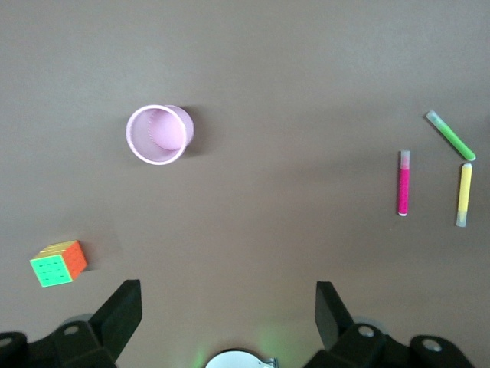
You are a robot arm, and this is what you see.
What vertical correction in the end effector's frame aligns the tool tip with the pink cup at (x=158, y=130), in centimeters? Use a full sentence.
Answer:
In the gripper's frame, the vertical correction needed to align with the pink cup at (x=158, y=130) is 13 cm up.
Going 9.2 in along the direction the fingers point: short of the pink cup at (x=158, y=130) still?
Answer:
yes
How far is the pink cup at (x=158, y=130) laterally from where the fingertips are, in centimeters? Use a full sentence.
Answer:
The lateral offset of the pink cup at (x=158, y=130) from the gripper fingertips is 15 cm to the left.
